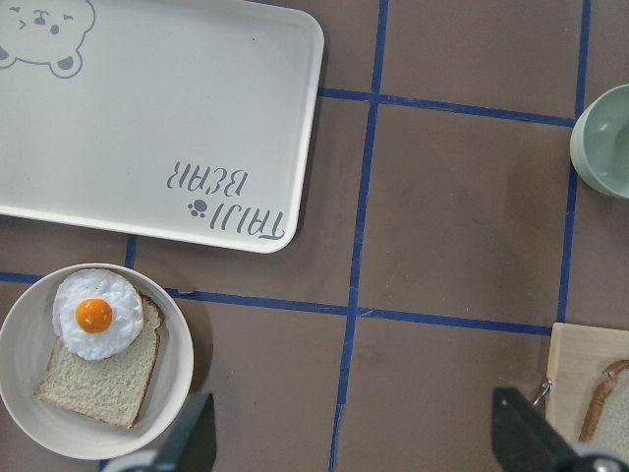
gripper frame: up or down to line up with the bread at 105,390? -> down
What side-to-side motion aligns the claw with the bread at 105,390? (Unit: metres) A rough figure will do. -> left 0.23 m
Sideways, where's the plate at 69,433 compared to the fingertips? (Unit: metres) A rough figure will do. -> left 0.27 m
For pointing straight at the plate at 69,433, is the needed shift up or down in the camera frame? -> down
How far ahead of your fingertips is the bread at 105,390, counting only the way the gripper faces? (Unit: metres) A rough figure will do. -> 0.30 m
